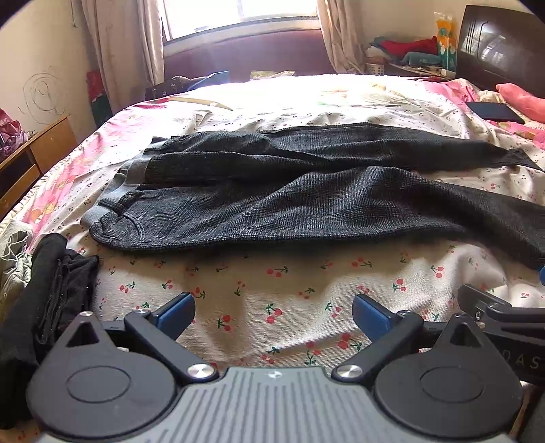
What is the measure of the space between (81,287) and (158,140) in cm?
35.5

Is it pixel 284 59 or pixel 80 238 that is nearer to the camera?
pixel 80 238

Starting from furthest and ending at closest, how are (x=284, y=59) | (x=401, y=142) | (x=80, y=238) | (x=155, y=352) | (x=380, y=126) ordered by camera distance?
(x=284, y=59), (x=380, y=126), (x=401, y=142), (x=80, y=238), (x=155, y=352)

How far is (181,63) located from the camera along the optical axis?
65.02 inches

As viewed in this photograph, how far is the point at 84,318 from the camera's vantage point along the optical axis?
0.073 meters

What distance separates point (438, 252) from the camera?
0.208m

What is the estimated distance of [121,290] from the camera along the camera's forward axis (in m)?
0.213

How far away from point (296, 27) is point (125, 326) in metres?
2.307

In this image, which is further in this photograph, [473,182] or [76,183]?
[76,183]

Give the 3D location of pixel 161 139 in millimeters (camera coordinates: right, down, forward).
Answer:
(-227, -196, 450)

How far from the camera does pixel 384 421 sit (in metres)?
0.041

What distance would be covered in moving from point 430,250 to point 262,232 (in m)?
0.162

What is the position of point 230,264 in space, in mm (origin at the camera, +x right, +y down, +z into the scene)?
(-40, 26, 232)

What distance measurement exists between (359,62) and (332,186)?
2.028m

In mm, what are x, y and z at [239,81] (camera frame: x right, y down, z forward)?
(-278, -1243, 1750)

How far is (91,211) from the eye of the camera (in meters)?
0.294

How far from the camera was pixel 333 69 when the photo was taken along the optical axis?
5.530 feet

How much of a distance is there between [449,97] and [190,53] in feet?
6.351

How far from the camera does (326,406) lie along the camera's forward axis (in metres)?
0.048

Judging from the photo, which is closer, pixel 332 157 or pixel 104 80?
pixel 332 157

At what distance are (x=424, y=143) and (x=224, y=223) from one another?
1.059 feet

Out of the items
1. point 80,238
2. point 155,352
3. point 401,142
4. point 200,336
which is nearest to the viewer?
point 155,352

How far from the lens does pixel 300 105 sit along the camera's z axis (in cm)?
59.4
